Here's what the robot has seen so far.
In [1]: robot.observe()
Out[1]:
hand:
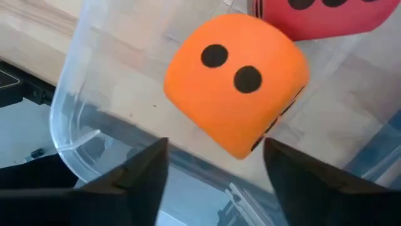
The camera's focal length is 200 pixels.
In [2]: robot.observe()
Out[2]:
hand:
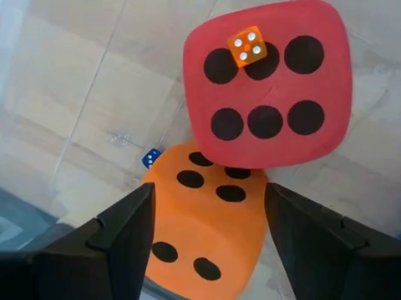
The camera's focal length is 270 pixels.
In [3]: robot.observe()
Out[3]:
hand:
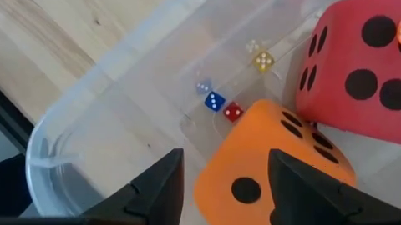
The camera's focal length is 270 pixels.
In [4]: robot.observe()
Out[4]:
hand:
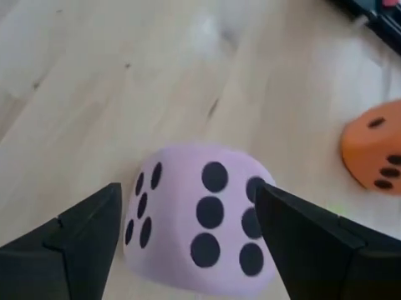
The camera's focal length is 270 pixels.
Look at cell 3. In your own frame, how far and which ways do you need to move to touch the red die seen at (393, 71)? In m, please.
right 0.089 / up 0.027 / forward 0.046
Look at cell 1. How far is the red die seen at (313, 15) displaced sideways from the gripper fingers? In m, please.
right 0.060
